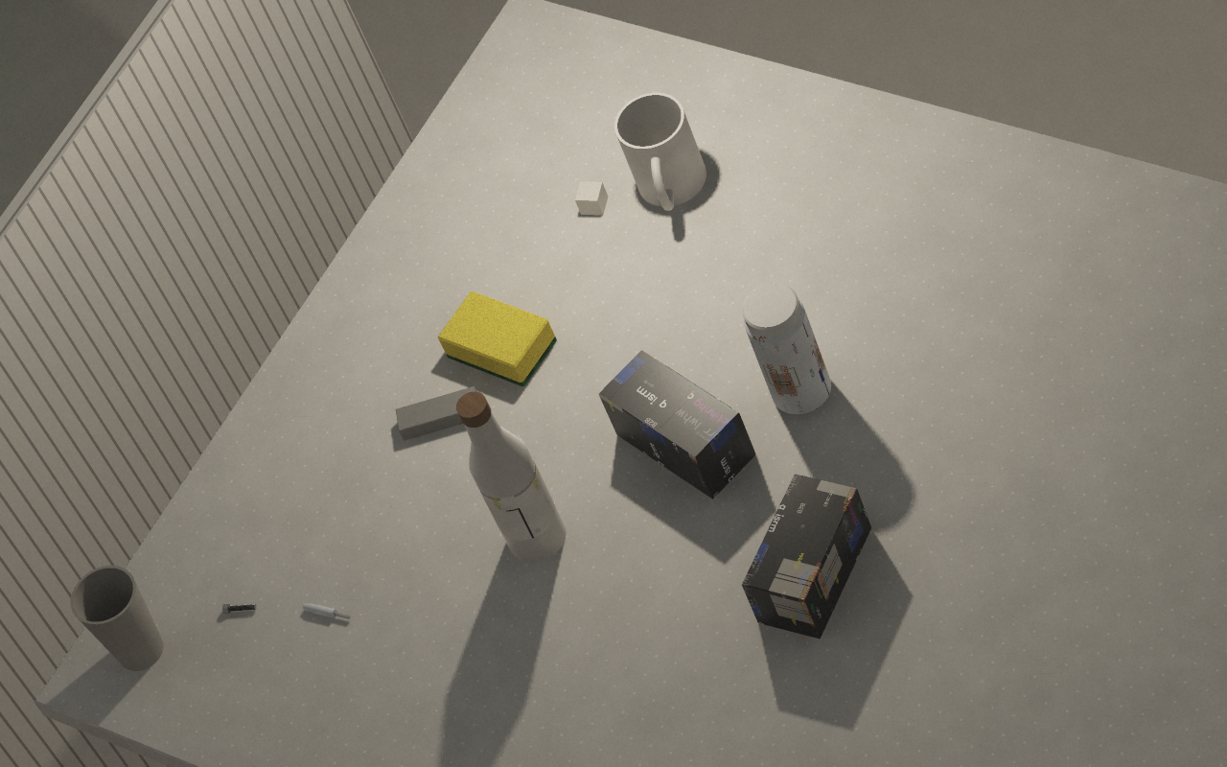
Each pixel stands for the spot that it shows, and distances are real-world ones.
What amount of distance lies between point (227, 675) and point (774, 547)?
0.577 meters

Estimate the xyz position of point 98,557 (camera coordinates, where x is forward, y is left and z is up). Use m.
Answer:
(4.294, 0.590, -0.199)

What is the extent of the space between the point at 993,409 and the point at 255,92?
106.6cm

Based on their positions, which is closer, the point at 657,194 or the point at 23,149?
the point at 657,194

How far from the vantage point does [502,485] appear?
3.608 meters

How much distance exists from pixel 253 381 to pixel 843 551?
0.718 meters

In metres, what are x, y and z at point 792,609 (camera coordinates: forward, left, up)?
(3.547, -0.169, -0.213)

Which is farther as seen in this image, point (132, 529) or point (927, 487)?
point (132, 529)

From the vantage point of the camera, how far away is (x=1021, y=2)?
16.496 ft

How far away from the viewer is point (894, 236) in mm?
3836

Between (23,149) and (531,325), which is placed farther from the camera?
(23,149)

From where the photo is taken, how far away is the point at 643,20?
5.186 m

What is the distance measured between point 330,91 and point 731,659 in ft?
3.722

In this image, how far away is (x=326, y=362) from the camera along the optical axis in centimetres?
393.3

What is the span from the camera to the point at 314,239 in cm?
449.3

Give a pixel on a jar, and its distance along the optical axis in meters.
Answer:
(786, 349), 3.644 meters

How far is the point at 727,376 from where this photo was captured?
12.425 feet

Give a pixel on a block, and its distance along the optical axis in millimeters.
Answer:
(429, 415), 3832 millimeters

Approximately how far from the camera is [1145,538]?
354.8 cm
